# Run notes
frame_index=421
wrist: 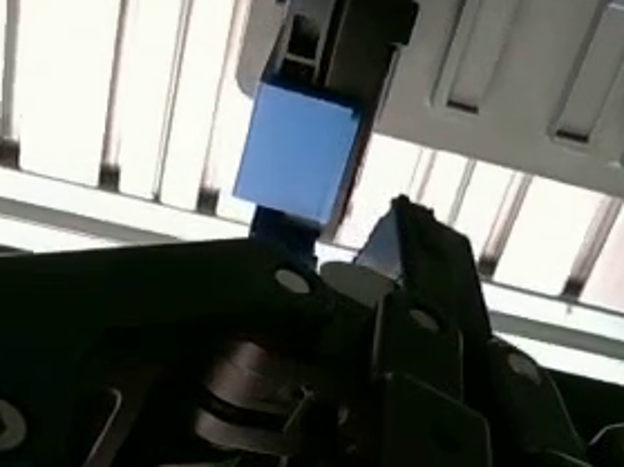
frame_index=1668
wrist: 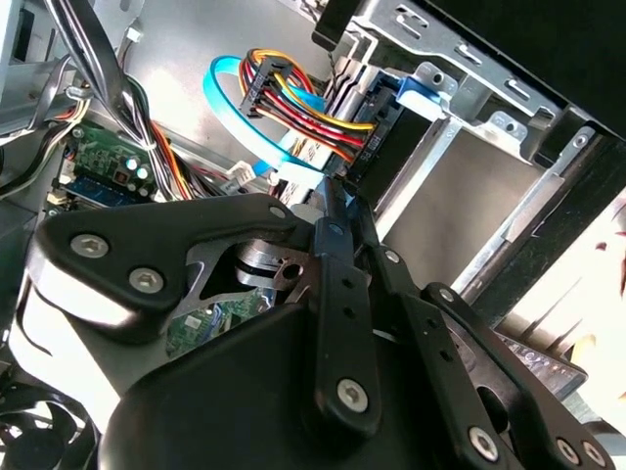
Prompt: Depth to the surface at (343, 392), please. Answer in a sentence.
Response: The estimated depth of the surface at (343, 392) from the camera is 6.4 centimeters.

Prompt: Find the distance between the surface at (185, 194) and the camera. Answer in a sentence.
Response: In this image, the depth of the surface at (185, 194) is roughly 25.1 centimeters.

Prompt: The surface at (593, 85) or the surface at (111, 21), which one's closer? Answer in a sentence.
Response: Checking the surface at (111, 21) against the surface at (593, 85), the one with less depth is the surface at (593, 85).

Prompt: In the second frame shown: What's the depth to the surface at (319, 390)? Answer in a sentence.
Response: Relative to the camera, the surface at (319, 390) sits at a depth of 6.3 centimeters.

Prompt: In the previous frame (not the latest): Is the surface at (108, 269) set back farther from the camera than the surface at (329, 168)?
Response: No

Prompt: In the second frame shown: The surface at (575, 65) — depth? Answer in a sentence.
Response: Seen from the camera, the surface at (575, 65) lies at a depth of 12.5 centimeters.

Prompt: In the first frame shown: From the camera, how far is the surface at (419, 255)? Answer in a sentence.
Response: From the look of it, the surface at (419, 255) is 14.7 centimeters from the camera.

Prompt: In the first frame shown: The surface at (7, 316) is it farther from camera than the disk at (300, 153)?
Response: No

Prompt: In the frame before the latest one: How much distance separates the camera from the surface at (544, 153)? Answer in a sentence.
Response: The depth at the surface at (544, 153) is 33.8 centimeters.

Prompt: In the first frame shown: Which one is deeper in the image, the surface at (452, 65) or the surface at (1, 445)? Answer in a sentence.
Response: Of the surface at (1, 445) and the surface at (452, 65), the camera is farther from the surface at (452, 65).

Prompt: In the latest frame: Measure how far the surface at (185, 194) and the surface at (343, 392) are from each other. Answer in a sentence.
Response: The vector from the surface at (185, 194) to the surface at (343, 392) has a length of 21.2 centimeters.

